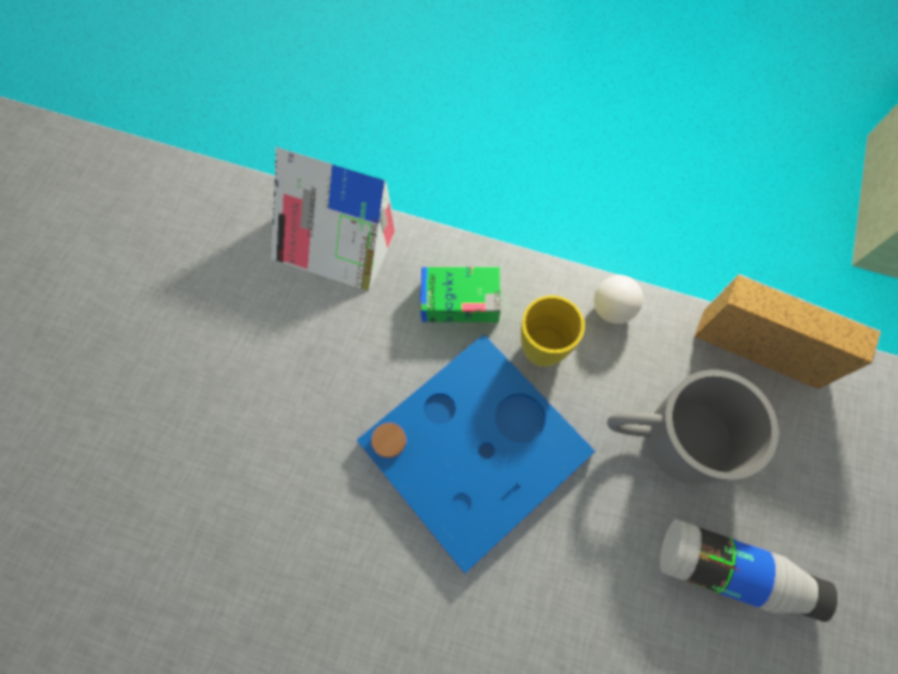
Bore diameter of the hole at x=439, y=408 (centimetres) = 2.7cm
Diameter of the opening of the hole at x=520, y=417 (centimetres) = 4.3cm
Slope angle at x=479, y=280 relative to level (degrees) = 0°
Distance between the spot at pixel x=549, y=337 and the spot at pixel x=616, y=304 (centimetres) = 6.6cm
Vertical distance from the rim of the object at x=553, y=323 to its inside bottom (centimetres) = 5.7cm
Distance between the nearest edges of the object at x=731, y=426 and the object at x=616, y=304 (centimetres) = 7.3cm
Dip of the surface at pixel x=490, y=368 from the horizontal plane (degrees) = 0°
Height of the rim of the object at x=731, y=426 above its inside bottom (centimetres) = 6.2cm
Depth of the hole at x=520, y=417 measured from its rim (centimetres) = 0.6cm
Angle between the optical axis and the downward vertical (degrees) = 21°
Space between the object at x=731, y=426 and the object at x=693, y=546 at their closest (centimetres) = 3.3cm
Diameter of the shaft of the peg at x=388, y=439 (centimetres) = 2.8cm
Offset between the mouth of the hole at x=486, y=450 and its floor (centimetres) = 0.5cm
